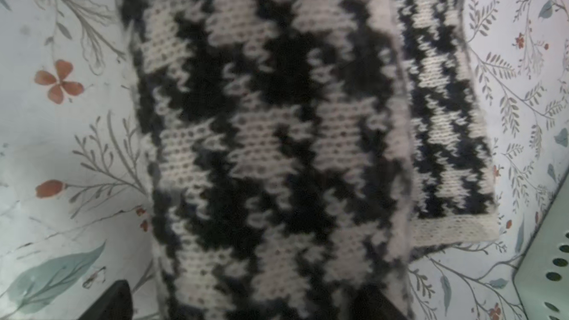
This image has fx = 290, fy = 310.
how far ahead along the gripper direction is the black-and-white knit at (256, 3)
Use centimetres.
1.2 cm

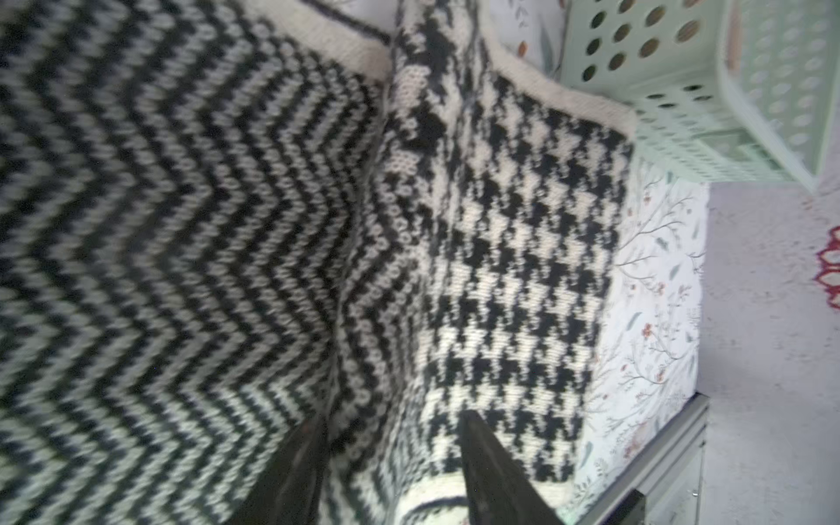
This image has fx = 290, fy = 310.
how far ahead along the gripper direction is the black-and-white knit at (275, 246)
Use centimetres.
4.2 cm

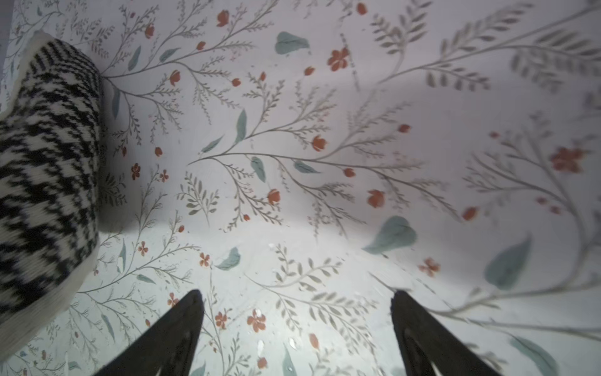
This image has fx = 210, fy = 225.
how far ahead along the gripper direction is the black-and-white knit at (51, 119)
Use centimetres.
11.7 cm

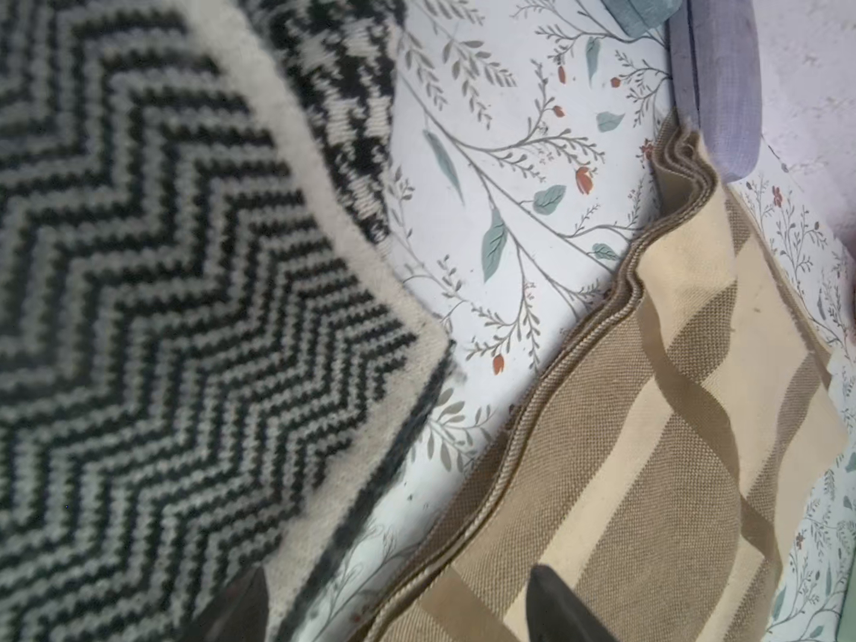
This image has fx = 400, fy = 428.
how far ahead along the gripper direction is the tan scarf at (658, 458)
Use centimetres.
14.2 cm

